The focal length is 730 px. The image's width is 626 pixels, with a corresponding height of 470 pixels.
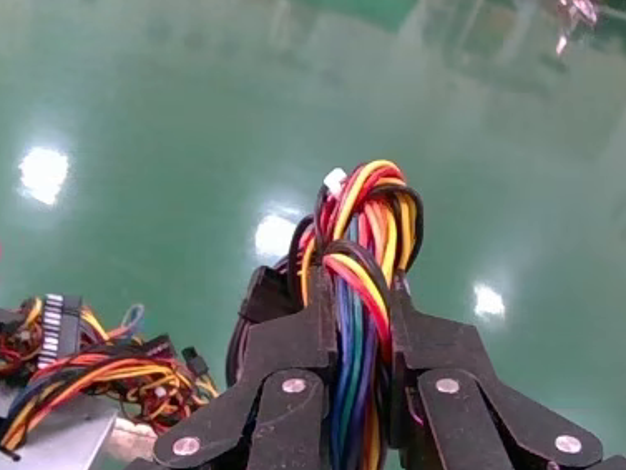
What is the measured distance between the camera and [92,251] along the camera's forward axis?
194.1cm

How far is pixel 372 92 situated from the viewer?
3.610m

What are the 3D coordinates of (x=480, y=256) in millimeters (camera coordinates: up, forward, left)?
(-83, 2646, -611)

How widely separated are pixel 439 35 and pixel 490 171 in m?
1.806

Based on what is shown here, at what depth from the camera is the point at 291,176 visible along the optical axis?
2.658m

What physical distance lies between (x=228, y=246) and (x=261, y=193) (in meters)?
0.367

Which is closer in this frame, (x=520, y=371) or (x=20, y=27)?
(x=520, y=371)

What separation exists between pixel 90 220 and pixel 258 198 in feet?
1.978

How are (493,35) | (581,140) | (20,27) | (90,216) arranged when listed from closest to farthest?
1. (90,216)
2. (20,27)
3. (581,140)
4. (493,35)

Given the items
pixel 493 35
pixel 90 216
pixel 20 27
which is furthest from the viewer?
pixel 493 35

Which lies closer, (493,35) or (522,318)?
(522,318)

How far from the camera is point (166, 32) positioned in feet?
10.988

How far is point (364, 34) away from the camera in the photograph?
430.3 centimetres

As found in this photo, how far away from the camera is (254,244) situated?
87.71 inches

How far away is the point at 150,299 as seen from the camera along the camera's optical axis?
1.866m

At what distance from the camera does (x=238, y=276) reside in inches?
81.84

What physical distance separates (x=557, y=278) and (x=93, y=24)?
7.128ft

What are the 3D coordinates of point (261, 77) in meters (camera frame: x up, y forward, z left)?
(0.698, 3.293, 0.230)

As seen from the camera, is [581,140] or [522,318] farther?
[581,140]

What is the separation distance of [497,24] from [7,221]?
4.621 meters

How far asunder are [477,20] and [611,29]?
2240 mm

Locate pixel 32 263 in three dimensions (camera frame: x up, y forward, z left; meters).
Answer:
(-0.074, 1.833, 0.713)

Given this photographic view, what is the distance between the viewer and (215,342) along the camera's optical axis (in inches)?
71.90
